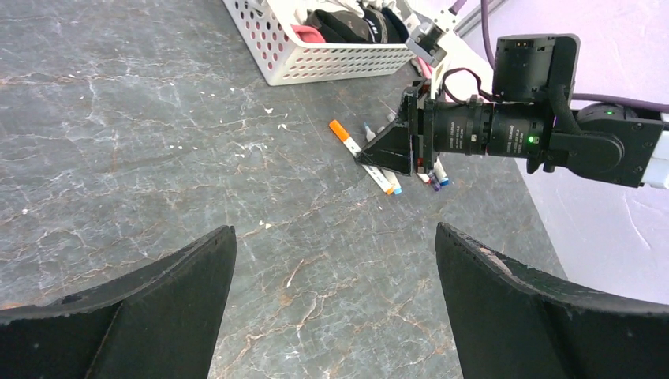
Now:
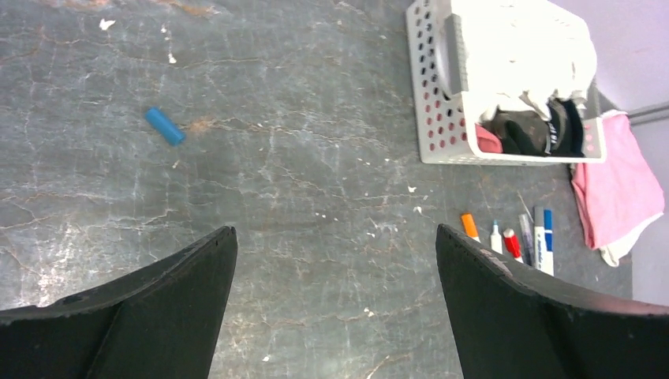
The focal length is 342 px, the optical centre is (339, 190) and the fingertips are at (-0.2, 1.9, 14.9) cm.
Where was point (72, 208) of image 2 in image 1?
out of view
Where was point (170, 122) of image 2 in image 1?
out of view
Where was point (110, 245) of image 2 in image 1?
out of view
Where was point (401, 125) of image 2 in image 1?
[237, 59]
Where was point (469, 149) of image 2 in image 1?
[293, 43]
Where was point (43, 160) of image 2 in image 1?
out of view
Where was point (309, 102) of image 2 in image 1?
[125, 49]
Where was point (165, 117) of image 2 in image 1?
out of view
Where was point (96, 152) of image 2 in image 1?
out of view
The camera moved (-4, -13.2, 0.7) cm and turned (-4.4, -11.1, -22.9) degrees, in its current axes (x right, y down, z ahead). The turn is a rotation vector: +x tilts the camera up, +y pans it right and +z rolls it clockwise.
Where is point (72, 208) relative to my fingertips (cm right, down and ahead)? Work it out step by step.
In image 1: out of view, so can't triangulate
Depth by eye ≈ 22.8 cm
Right of the camera ≈ -18.1 cm
Down from the camera ≈ 1.2 cm
Offset = (right, down, depth) − fingertips = (-18.1, 1.2, 22.8) − (-0.2, 1.9, 14.9) = (-17.9, -0.7, 7.9) cm
Between the fingers? no
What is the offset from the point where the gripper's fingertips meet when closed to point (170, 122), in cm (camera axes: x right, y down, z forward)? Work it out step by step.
In image 1: out of view, so can't triangulate
Depth by eye ≈ 25.8 cm
Right of the camera ≈ -12.9 cm
Down from the camera ≈ -5.2 cm
Offset = (right, down, depth) − fingertips = (-12.9, -5.2, 25.8) − (-0.2, 1.9, 14.9) = (-12.7, -7.1, 10.9) cm
Between the fingers? no
